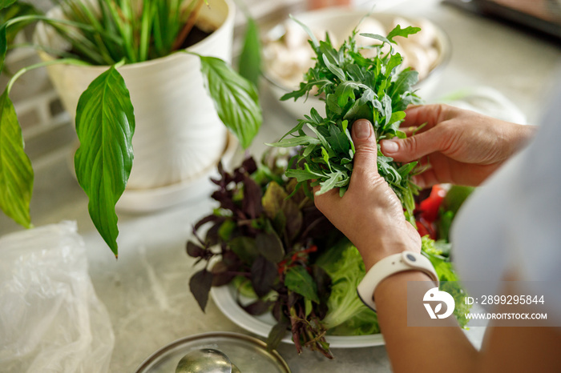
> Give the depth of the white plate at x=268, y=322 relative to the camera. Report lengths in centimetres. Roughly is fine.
Around 71cm.
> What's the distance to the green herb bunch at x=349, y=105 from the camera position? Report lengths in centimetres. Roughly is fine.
Around 62cm.
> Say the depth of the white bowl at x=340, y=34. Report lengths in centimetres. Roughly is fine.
Around 104cm.
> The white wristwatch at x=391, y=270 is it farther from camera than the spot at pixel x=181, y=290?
No.
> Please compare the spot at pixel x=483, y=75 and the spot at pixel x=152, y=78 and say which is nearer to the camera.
The spot at pixel x=152, y=78.
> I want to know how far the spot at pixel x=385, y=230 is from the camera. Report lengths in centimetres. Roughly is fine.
Around 59cm.
